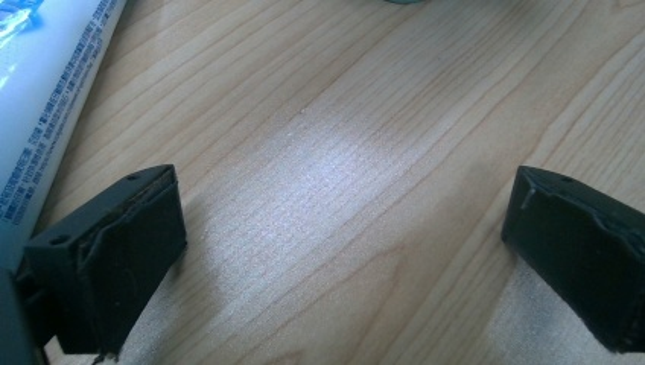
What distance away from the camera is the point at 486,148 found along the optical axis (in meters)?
0.109

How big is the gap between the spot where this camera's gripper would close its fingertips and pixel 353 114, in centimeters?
3.0

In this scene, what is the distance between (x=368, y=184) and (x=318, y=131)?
0.025m

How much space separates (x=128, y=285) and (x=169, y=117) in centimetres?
6.5

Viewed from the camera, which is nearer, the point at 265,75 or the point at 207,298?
the point at 207,298

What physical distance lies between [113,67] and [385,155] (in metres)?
0.103

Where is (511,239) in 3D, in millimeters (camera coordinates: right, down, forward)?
(49, 15, 84)

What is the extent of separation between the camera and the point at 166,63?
120 mm

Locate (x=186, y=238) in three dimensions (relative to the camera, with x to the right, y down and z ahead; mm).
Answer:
(-38, 16, 93)

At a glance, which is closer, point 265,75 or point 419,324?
point 419,324

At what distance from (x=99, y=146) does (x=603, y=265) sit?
13.6 cm

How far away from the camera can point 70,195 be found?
0.328 ft

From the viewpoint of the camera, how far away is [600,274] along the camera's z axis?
0.062 metres

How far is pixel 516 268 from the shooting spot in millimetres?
94

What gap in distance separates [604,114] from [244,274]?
0.133m

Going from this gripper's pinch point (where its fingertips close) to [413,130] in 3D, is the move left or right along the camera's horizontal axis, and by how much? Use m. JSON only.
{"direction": "right", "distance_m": 0.020}

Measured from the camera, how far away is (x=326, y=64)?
122 mm

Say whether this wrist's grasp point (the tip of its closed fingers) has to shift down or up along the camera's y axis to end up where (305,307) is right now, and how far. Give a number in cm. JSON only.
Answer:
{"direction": "down", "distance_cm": 2.7}

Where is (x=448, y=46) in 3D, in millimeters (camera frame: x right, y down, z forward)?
(49, -52, 126)

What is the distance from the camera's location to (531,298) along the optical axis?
90mm

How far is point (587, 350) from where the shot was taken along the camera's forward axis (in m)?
0.086

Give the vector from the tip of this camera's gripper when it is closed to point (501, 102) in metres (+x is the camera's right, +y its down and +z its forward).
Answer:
(0.053, -0.035, 0.003)

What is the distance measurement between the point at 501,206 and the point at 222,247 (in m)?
0.085

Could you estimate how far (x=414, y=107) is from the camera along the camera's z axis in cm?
11.5
